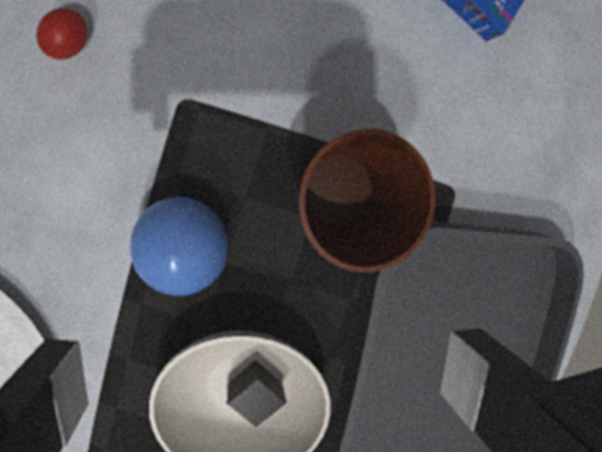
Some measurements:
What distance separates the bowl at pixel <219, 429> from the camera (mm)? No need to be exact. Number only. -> 343
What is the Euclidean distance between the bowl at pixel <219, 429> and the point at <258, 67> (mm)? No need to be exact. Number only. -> 293
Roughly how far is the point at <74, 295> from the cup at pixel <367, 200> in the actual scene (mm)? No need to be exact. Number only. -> 243
